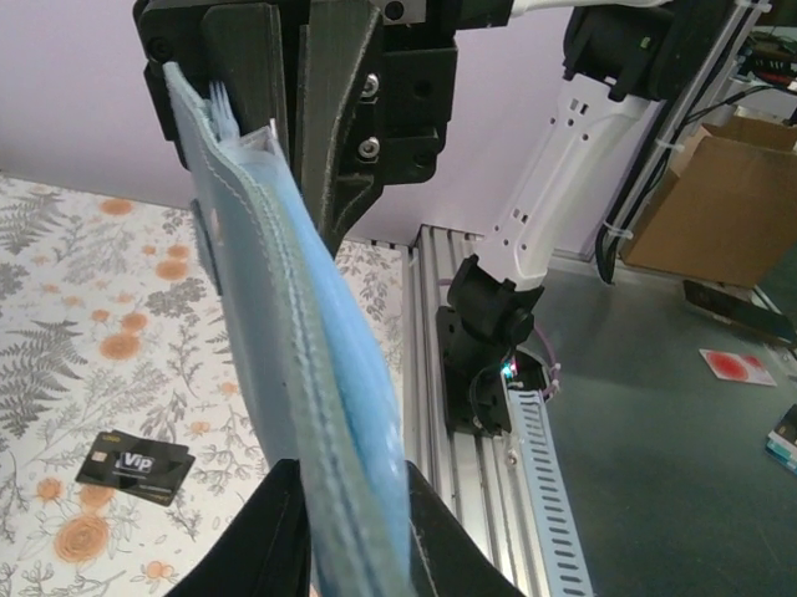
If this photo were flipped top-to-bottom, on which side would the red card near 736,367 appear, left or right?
right
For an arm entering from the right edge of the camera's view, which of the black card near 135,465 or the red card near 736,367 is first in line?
the red card
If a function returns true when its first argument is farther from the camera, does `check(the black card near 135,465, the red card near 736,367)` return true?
no
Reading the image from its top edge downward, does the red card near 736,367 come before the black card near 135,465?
yes
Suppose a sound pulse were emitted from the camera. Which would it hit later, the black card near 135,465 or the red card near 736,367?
the red card
